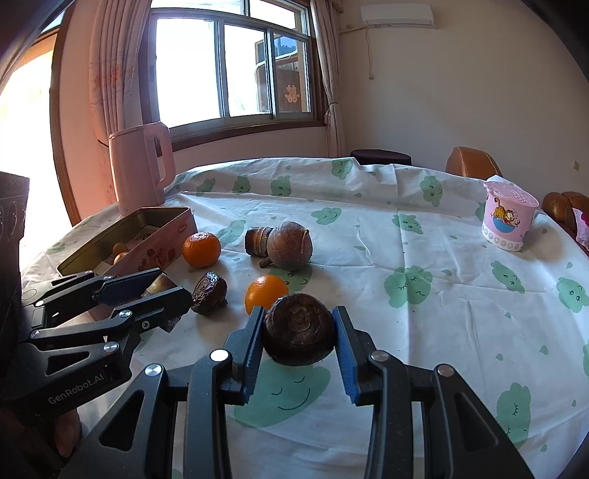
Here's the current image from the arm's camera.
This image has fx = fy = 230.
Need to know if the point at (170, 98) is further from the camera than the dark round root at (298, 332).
Yes.
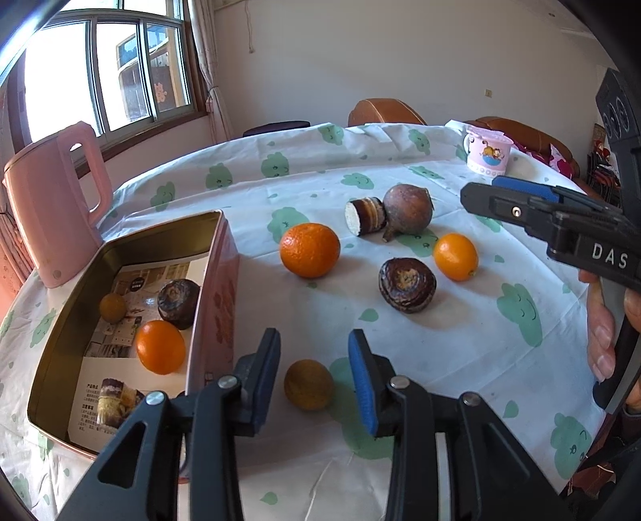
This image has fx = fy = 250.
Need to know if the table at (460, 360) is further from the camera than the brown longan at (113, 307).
No.
